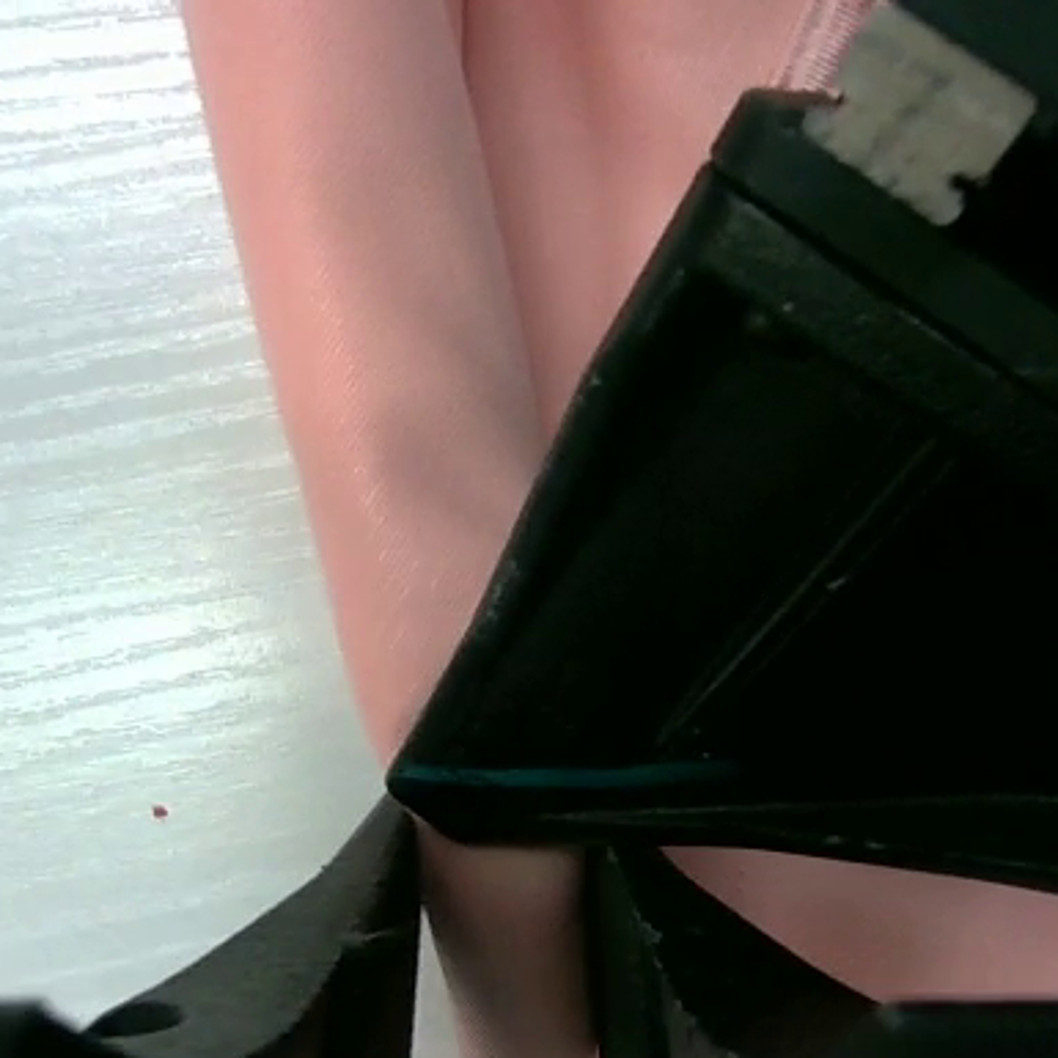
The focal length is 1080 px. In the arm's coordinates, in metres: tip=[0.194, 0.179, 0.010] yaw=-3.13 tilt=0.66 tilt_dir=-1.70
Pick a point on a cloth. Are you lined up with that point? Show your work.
Cloth: pixel (454, 177)
Going straight down, the gripper lands at: (500, 812)
Offset right in the image ~ -0.005 m
Offset up in the image ~ 0.080 m
Image right, in the arm's axes = (cos(yaw), sin(yaw)) = (cos(-3.13), sin(-3.13)) = (-1.000, -0.012)
Image up, in the arm's axes = (-sin(yaw), cos(yaw)) = (0.012, -1.000)
Move = offset right * image right + offset up * image up = -0.005 * (-1.000, -0.012) + 0.080 * (0.012, -1.000) = (0.006, -0.080) m
Target = tip + move = (0.194, 0.179) + (0.006, -0.080) = (0.200, 0.099) m
Distance to move = sqrt(0.006**2 + (-0.080)**2) = 0.080 m
Lined up (within 0.02 m)? 0.080 >= 0.02, so no
